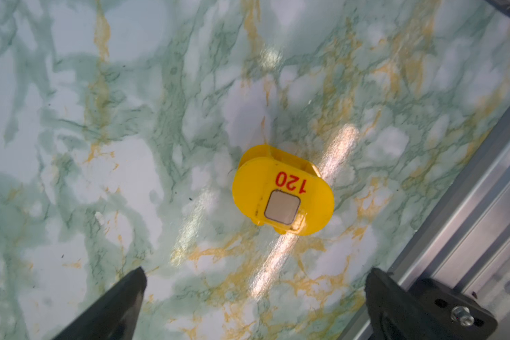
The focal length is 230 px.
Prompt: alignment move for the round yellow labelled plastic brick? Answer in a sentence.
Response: It needs 1.9cm right and 0.7cm up.

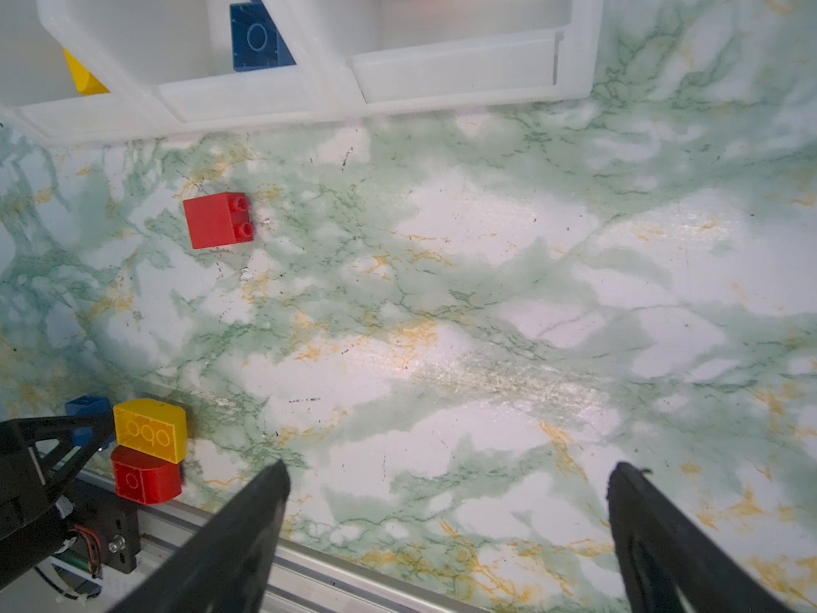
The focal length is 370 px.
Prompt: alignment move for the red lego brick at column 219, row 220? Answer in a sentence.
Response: It needs 14.3cm left and 1.0cm up.

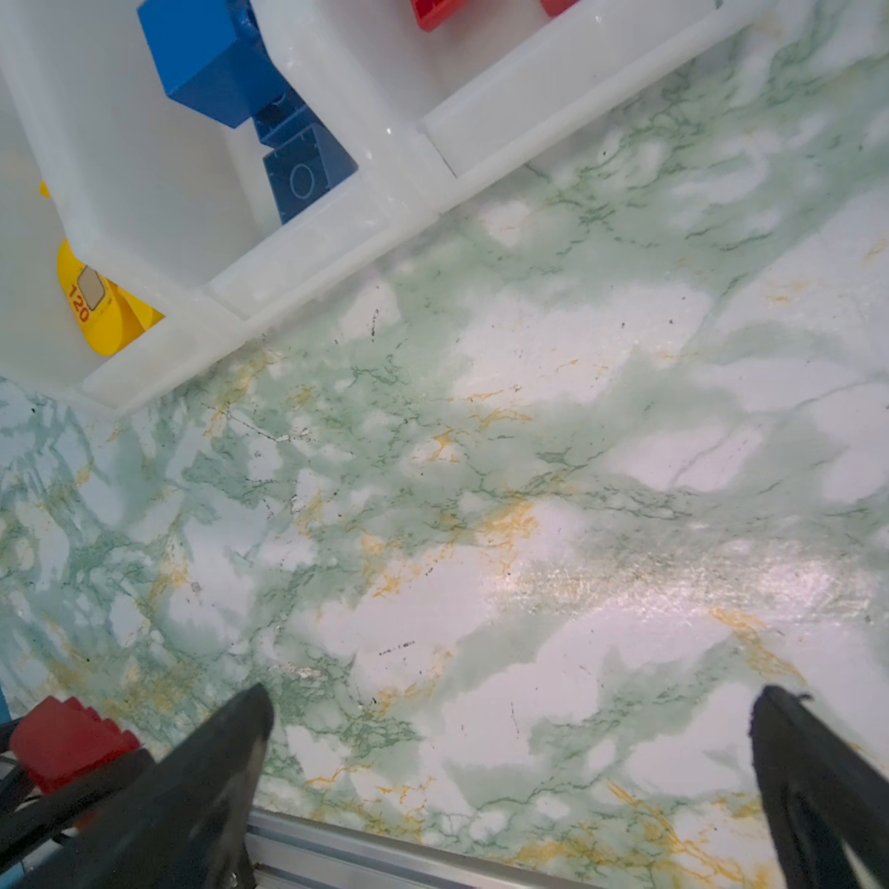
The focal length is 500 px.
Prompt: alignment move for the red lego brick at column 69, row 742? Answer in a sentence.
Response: It needs 16.2cm left and 9.3cm down.

